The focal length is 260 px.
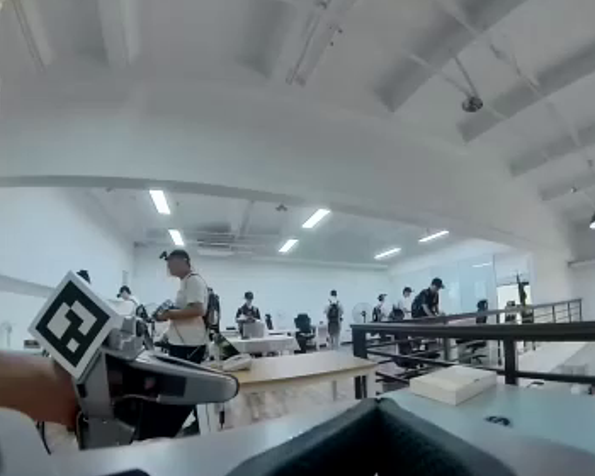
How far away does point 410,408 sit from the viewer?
2.350 feet

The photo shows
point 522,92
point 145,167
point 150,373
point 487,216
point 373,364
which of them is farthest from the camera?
point 487,216

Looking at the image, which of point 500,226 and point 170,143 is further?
point 500,226

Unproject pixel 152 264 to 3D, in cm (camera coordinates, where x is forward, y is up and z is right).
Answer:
(648.0, -57.2, -370.8)

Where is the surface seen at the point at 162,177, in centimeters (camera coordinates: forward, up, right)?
(211.2, 49.8, -110.8)

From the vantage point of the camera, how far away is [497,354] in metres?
2.843

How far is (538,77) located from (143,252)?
331.62 inches

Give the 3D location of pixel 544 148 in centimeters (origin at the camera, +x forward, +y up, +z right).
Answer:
(304.3, 176.8, 406.1)

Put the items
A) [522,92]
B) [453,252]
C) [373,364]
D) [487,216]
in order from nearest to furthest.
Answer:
[373,364] → [522,92] → [487,216] → [453,252]

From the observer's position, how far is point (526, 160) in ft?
11.292

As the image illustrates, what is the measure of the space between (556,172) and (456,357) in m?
4.192

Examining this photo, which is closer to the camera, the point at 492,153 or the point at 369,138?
the point at 369,138

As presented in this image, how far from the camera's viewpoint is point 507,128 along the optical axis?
2.980 metres

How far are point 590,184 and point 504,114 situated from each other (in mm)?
2825

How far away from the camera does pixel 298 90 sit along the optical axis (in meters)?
2.693

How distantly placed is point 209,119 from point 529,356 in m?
5.624

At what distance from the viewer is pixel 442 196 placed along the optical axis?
3.039 m

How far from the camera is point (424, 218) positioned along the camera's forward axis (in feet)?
9.263

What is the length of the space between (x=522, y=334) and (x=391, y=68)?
9.669 ft

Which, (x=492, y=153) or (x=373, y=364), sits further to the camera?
(x=492, y=153)

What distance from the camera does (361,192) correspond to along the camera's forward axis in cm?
262.5

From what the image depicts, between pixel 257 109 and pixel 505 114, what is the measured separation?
316.1cm

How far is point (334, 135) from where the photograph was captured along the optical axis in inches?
108.28
